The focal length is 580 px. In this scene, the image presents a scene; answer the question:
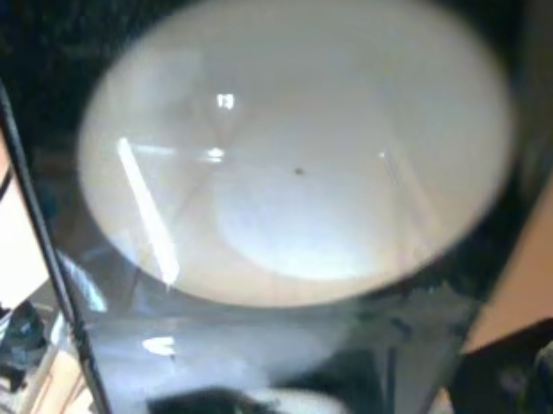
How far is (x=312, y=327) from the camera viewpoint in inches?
3.84

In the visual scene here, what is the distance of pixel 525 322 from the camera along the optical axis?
0.793 m

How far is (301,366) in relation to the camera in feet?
0.349

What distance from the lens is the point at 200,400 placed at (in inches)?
4.33

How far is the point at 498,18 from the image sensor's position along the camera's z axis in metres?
0.061

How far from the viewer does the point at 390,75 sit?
0.212 ft

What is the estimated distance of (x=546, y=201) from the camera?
71.9 centimetres

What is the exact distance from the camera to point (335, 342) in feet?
0.332

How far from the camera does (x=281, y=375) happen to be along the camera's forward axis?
10.8cm
